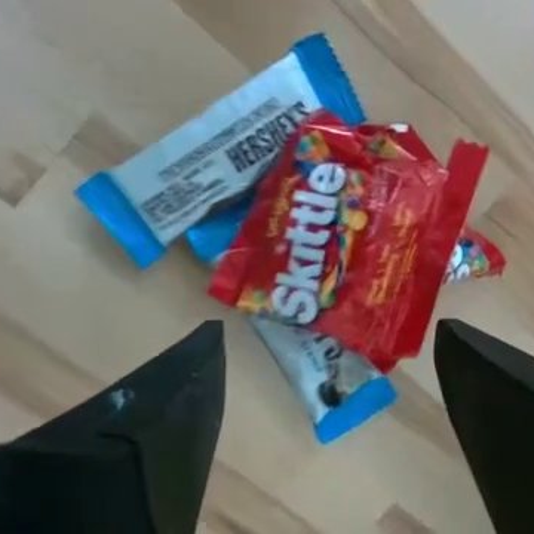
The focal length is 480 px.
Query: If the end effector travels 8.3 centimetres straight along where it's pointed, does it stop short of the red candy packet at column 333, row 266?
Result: nope
